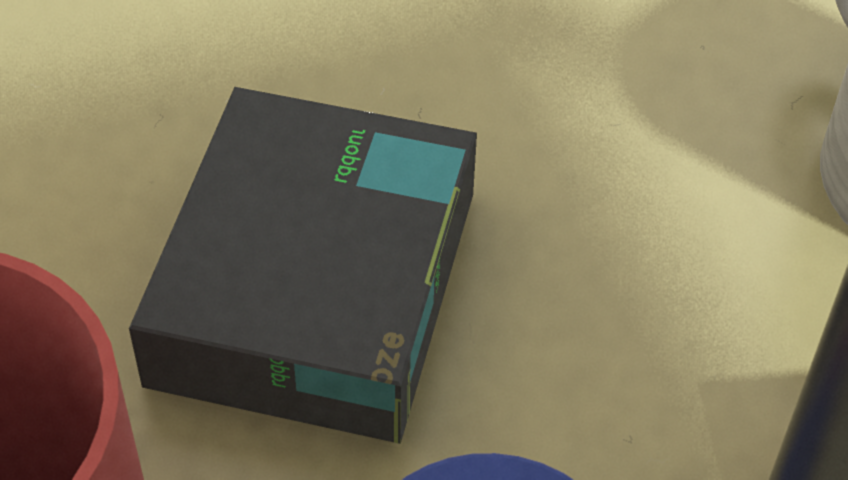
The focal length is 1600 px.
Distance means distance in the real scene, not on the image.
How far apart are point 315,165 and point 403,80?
0.075 m

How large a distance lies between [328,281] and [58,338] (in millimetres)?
98

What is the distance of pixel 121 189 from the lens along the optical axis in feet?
1.633

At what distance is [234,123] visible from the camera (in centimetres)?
47.5

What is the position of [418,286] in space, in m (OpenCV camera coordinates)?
(-0.002, 0.013, 0.438)

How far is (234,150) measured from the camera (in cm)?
46.8

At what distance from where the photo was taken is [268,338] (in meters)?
0.427

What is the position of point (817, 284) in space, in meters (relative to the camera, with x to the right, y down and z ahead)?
(0.118, 0.013, 0.479)

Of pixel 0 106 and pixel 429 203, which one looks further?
pixel 0 106

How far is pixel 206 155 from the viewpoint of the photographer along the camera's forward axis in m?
0.467

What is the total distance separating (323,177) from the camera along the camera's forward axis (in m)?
0.462

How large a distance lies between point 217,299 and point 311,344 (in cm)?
3.0

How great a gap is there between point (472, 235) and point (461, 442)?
0.241 ft

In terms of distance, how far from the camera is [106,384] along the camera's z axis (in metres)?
0.327

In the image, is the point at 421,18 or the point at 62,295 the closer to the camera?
the point at 62,295

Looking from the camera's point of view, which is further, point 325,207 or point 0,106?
point 0,106

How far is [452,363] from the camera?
0.460m
